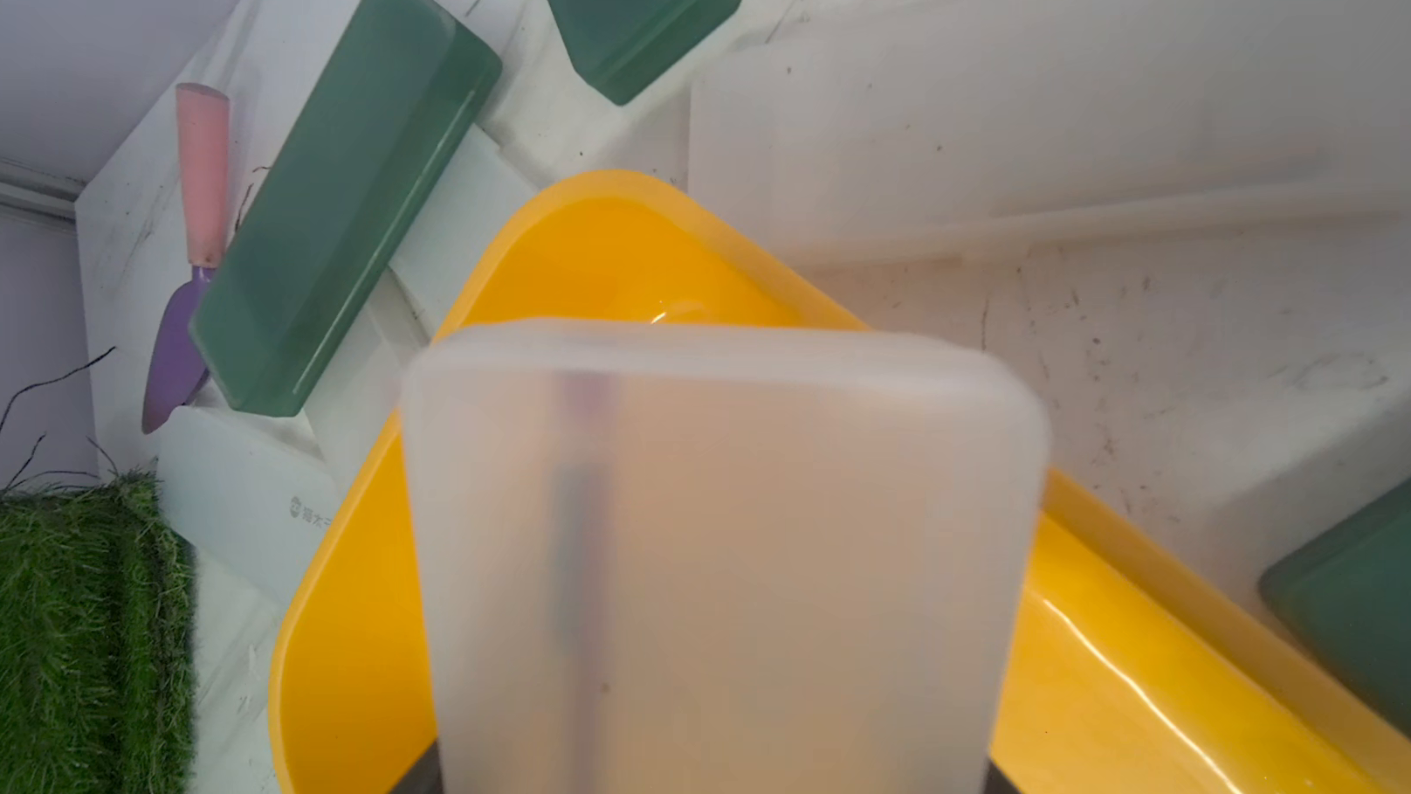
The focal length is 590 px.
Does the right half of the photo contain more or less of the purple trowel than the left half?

less

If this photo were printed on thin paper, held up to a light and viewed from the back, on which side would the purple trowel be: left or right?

right

